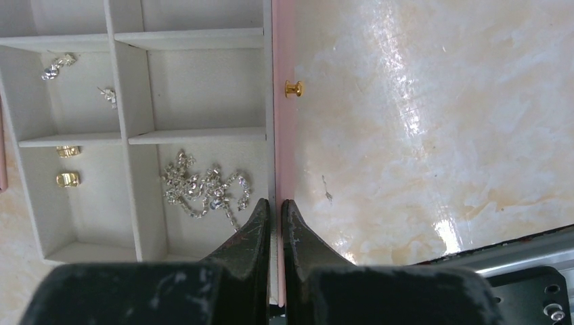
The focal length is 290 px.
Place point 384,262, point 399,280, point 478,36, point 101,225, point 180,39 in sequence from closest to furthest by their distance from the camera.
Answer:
point 399,280, point 180,39, point 478,36, point 101,225, point 384,262

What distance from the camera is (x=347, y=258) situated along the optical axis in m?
0.245

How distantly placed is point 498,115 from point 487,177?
4.4cm

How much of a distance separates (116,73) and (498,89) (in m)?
0.225

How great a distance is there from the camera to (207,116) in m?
0.177

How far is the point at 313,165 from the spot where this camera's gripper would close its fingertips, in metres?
0.073

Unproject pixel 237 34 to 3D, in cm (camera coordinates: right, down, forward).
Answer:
(-2.4, -6.3, 14.1)

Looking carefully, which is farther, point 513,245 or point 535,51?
point 513,245

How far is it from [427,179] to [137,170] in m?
0.194

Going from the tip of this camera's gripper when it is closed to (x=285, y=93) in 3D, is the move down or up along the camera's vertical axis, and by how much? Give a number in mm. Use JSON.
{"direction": "up", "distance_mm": 54}

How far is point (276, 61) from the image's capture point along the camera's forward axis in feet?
0.395

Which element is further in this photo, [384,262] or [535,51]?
[384,262]

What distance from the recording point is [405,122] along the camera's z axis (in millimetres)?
196

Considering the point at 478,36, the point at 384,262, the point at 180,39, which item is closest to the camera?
the point at 180,39

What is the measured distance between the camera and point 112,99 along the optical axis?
0.603 feet

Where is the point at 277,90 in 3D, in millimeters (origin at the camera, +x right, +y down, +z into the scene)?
(-4, -31, 123)

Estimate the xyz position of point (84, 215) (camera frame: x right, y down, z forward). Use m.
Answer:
(-0.147, 0.037, 0.209)

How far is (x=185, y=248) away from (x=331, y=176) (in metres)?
0.117

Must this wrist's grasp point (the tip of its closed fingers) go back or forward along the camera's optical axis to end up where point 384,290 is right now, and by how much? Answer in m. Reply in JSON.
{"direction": "back", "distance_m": 0.117}

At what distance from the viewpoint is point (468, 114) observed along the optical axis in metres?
0.189

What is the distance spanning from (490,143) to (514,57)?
2.15 inches

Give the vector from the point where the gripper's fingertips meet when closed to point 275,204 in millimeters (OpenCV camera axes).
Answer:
(-1, -3, -20)

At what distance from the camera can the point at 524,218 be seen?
214 millimetres

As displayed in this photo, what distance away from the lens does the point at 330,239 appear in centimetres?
23.9

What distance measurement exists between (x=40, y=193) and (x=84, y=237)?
0.043 metres

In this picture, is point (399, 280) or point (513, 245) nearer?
point (399, 280)

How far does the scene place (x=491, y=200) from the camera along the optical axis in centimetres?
21.1
